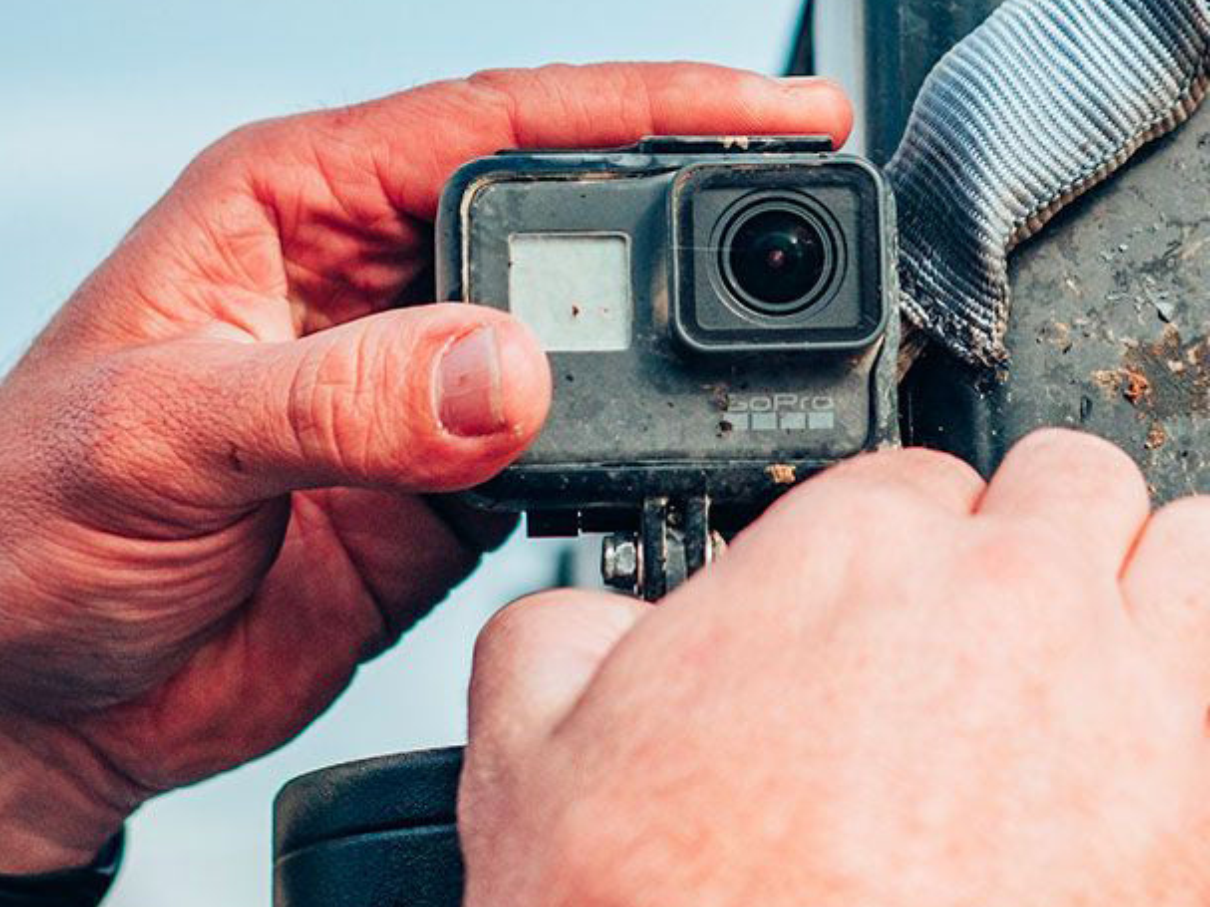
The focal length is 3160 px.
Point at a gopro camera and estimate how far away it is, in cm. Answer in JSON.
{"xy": [684, 325], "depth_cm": 42.6}
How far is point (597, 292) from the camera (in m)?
0.430
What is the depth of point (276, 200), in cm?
50.5
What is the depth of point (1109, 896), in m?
0.342
